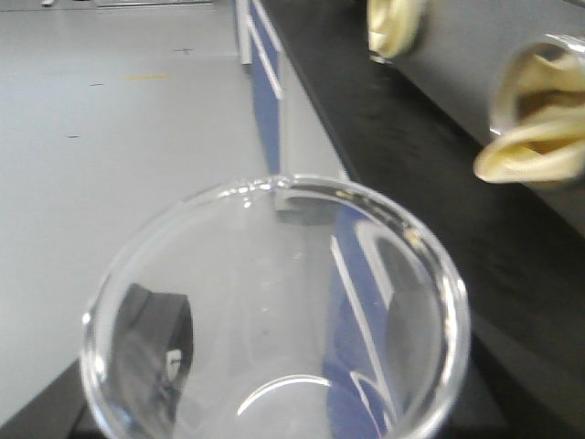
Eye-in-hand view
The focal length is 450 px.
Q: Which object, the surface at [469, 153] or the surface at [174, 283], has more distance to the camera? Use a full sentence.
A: Depth comparison of the surface at [469, 153] and the surface at [174, 283]: the farther is the surface at [469, 153].
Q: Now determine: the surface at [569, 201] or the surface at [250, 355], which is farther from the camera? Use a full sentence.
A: Of the pair the surface at [569, 201] and the surface at [250, 355], the one farther out is the surface at [569, 201].
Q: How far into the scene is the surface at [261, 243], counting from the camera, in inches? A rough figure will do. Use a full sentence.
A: Looking through the camera, the surface at [261, 243] is about 5 inches away.
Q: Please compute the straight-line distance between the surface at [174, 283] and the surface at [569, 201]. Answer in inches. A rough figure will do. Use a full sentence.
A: The distance separating the surface at [174, 283] and the surface at [569, 201] is roughly 18 inches.
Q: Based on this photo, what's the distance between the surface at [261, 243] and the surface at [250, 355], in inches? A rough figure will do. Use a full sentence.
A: A straight line from the surface at [261, 243] to the surface at [250, 355] would be 1 inch long.
